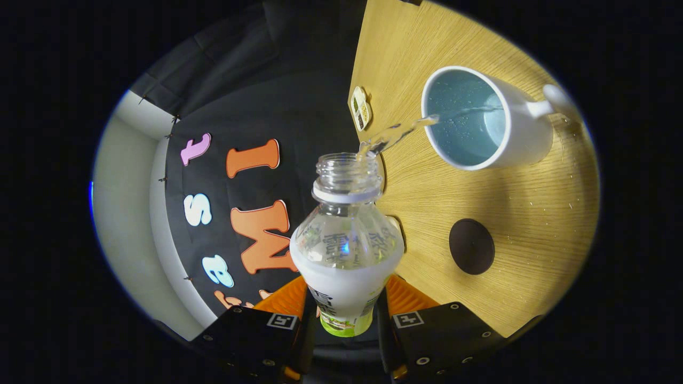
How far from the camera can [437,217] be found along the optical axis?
0.330m

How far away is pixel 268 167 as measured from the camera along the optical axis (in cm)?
77.6

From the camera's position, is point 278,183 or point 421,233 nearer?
point 421,233

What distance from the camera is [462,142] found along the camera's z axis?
0.433 feet

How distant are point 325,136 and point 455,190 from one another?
27.35 inches

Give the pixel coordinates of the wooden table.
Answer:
[533,224]

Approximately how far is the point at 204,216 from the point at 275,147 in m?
0.605

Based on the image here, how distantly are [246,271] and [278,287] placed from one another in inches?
7.67

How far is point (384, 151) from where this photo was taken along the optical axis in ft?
1.765

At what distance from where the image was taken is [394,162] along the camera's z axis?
48.8 centimetres

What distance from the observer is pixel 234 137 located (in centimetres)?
79.9

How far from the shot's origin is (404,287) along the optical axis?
104mm

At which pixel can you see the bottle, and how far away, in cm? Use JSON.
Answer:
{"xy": [346, 250], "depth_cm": 7.5}

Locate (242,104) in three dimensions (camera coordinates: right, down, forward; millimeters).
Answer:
(-661, -697, 816)

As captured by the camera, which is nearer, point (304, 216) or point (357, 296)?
point (357, 296)

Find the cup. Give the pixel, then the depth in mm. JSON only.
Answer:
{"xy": [483, 120], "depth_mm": 120}

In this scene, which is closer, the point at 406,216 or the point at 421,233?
the point at 421,233

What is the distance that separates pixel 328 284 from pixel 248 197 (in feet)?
2.716

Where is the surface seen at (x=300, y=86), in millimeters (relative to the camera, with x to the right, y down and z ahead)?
(-274, -777, 820)

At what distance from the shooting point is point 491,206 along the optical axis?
17.9 centimetres
